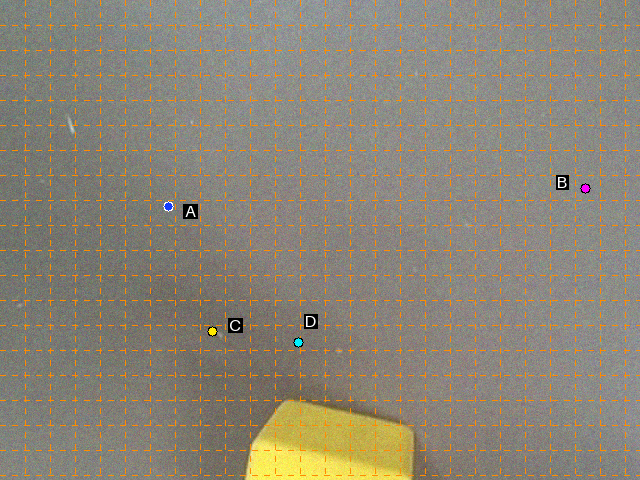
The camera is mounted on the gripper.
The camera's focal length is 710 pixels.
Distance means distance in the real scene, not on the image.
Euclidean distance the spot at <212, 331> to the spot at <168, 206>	0.046 m
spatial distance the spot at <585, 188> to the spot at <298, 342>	0.111 m
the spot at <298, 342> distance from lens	0.251 m
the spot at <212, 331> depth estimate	0.255 m
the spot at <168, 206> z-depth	0.254 m
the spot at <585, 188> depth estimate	0.234 m
